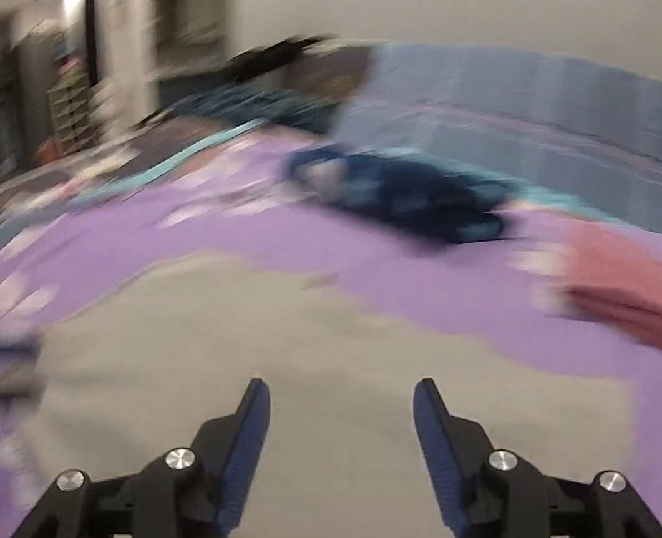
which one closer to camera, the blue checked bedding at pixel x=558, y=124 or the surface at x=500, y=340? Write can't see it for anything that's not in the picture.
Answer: surface at x=500, y=340
